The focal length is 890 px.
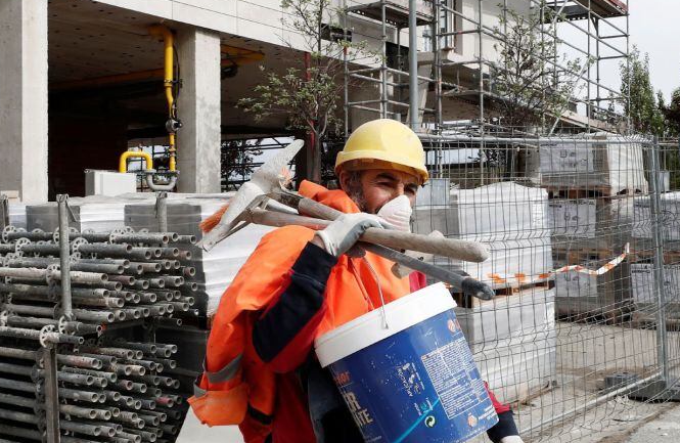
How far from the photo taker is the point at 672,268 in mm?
7780

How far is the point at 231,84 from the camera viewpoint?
20.5 m

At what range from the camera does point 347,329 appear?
6.74 feet

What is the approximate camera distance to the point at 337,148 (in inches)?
719

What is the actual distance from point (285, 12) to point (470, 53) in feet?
23.7

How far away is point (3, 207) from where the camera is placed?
682 centimetres

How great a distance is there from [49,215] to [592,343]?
4.84 meters

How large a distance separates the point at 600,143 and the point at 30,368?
439cm

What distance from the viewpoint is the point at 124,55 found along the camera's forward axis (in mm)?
16586

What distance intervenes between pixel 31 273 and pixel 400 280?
3926 mm

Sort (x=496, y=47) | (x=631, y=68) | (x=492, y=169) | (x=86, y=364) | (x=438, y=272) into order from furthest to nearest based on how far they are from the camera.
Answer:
(x=631, y=68), (x=496, y=47), (x=492, y=169), (x=86, y=364), (x=438, y=272)

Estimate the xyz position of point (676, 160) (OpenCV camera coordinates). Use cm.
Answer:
(289, -53, 753)

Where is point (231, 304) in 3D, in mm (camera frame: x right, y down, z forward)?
(-257, 196, 2118)

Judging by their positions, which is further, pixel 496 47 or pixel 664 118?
pixel 664 118

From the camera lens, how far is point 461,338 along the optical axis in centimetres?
220

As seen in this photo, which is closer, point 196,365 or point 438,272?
point 438,272

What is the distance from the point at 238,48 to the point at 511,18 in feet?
28.7

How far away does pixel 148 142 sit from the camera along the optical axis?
29.7m

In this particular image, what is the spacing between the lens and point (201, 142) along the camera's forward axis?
46.4ft

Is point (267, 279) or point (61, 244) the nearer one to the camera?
point (267, 279)

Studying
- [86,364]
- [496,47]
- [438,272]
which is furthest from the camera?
[496,47]

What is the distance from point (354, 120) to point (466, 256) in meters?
16.7

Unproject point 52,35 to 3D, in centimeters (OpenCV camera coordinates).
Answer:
(-472, -306, 1475)
